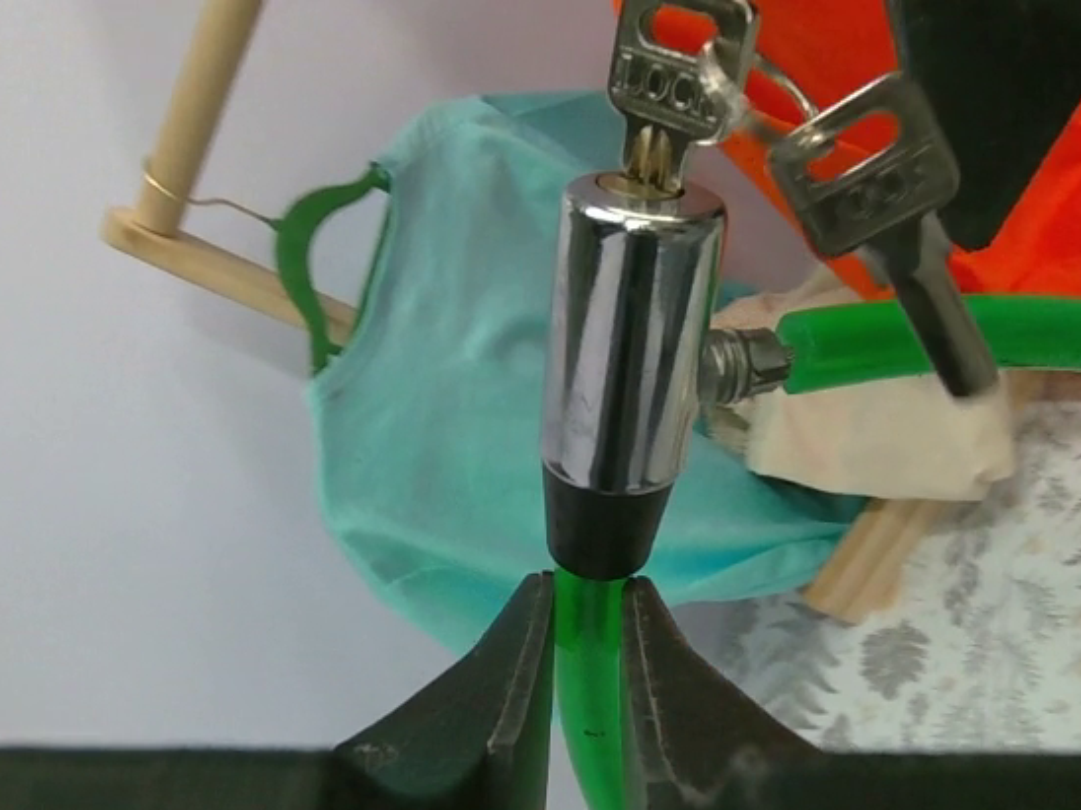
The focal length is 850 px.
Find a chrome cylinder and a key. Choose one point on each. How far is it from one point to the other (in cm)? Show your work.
Chrome cylinder: pixel (642, 241), depth ≈ 9.9 cm
Key: pixel (866, 217), depth ≈ 10.0 cm
Difference across the image ≈ 2.7 cm
Depth difference = 10.0 - 9.9 = 0.1 cm
Straight-line distance = √(difference across the image² + depth difference²) = √(2.7² + 0.1²) = 2.7 cm
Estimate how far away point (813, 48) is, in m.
0.547
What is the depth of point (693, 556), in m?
0.611
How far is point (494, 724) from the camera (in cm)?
8.2
